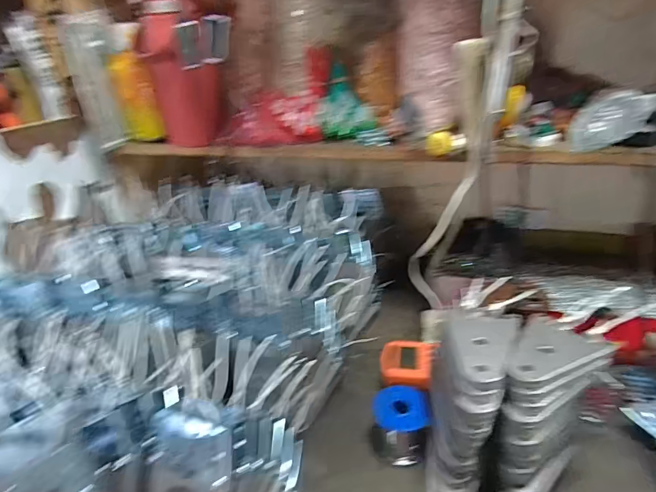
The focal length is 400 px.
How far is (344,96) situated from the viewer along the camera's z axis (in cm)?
58.2

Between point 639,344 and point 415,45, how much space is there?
524mm

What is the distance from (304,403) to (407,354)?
0.15 m

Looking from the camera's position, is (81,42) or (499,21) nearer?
(499,21)

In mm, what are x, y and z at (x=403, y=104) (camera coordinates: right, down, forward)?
(114, -213, 602)

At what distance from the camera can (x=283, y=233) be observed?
0.56 metres

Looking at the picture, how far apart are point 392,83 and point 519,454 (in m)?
0.50

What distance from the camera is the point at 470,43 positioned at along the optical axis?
44.7cm

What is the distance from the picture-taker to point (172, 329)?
17.42 inches

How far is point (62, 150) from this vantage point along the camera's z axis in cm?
59.7

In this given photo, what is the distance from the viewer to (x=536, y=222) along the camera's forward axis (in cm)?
75.1

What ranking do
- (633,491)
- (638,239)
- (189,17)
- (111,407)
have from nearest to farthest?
(111,407)
(633,491)
(189,17)
(638,239)

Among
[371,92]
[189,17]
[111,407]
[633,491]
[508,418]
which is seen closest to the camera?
[111,407]

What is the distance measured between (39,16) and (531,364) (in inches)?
29.86

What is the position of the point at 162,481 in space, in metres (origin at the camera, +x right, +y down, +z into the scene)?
(-0.127, 0.180, 0.307)

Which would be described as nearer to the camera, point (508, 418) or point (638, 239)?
point (508, 418)

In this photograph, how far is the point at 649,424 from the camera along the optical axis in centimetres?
44.8

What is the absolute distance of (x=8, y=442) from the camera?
26.5cm

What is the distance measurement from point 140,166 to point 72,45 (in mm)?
200

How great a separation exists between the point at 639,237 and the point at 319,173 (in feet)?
1.99

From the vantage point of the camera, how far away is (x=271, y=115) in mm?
578

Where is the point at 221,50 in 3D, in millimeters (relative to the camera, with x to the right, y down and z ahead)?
(-138, -252, 515)

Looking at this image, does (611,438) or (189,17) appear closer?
(611,438)
